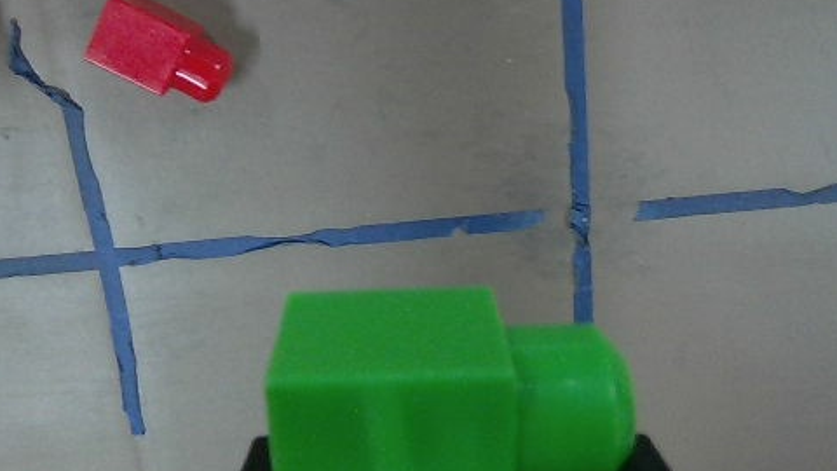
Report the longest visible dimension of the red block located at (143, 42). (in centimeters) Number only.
5.9

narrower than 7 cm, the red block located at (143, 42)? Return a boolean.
true

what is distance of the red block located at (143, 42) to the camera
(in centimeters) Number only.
34.7

